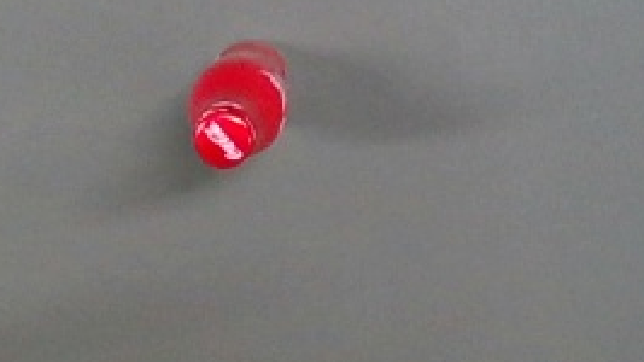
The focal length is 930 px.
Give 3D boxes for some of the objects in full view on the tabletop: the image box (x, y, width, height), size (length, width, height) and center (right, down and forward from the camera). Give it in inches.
red bottle: [188, 41, 99, 128]; [1.8, 1.5, 6.7]; [-1.7, -1.9, 20.0] in

